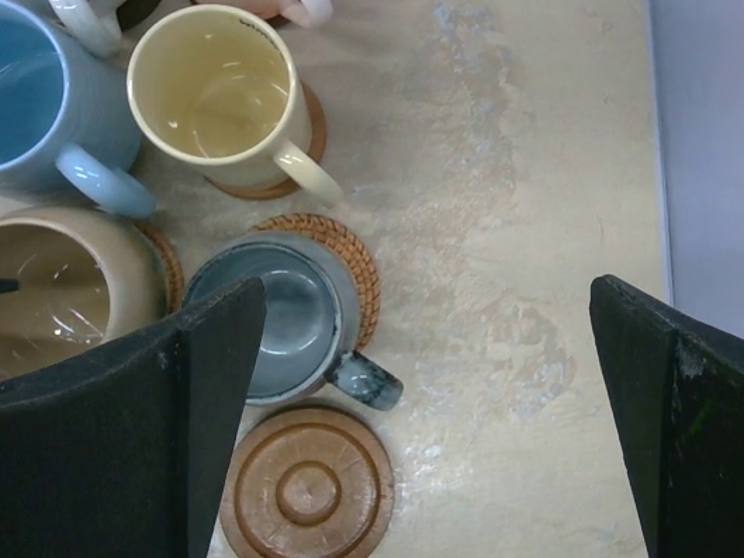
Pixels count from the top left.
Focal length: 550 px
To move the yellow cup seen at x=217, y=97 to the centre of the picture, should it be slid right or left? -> right
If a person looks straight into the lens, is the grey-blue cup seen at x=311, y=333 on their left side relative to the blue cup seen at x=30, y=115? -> yes
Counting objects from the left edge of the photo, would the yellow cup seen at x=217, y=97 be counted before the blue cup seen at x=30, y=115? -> no
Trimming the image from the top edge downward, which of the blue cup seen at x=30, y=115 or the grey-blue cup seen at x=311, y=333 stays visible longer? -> the grey-blue cup
